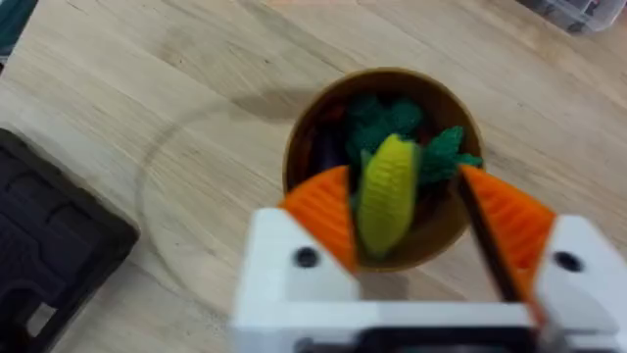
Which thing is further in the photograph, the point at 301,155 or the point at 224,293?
the point at 224,293

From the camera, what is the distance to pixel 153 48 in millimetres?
349

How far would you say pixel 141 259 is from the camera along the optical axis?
1.115 ft

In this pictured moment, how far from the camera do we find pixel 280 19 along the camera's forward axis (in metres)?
0.348

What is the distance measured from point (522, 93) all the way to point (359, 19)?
17.4 cm

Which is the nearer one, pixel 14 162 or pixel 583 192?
pixel 14 162

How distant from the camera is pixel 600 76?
13.59 inches

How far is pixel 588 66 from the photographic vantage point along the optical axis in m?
0.345

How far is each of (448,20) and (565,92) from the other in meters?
0.133

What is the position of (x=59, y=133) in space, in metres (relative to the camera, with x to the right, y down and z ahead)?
(-0.245, -0.045, 0.347)

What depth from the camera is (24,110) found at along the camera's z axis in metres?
0.347

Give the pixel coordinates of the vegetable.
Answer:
(389, 191)

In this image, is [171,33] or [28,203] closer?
[28,203]

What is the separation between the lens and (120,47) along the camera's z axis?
0.349m

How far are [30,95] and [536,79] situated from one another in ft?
1.612

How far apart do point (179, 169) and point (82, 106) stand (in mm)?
113

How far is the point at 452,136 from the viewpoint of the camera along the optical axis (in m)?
0.245

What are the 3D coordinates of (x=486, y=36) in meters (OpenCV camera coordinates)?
(0.171, -0.139, 0.346)
